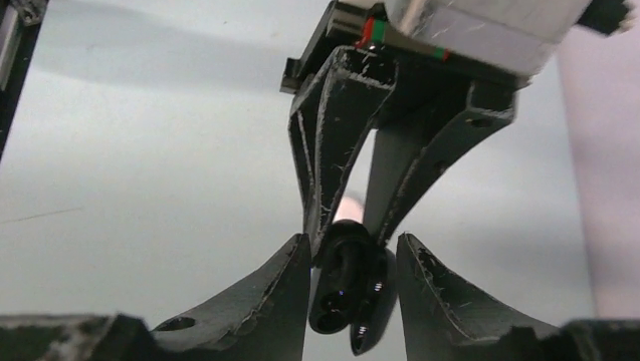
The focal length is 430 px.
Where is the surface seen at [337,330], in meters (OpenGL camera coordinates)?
(0.009, -0.079, -0.223)

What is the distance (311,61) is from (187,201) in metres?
0.300

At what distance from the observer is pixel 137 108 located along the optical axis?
46.8cm

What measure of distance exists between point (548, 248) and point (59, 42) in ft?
2.075

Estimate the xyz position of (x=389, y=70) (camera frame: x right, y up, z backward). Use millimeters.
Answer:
(23, 36, -142)

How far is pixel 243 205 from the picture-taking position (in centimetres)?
46.7

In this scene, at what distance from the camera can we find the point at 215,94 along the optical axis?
1.633 ft

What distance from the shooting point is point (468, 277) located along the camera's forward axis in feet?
1.695

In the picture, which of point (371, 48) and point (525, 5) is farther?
point (371, 48)

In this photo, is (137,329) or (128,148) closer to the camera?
(137,329)

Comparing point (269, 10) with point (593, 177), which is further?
point (593, 177)

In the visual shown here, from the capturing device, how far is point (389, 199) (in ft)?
0.655

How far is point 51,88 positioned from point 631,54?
0.713 metres

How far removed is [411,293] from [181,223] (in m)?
0.371

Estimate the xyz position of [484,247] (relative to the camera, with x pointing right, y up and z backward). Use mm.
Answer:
(212, -86, -537)

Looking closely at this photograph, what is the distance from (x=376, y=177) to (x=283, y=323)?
0.467 feet

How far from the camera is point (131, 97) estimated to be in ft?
1.541

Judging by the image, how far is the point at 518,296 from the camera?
52.9 cm

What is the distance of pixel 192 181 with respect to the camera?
460 mm

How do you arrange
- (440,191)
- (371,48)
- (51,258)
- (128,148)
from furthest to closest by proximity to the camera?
(440,191), (128,148), (51,258), (371,48)

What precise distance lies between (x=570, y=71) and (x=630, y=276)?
0.335 m

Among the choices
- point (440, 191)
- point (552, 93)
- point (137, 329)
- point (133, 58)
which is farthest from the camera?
point (552, 93)

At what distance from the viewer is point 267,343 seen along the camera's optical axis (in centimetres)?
7.7
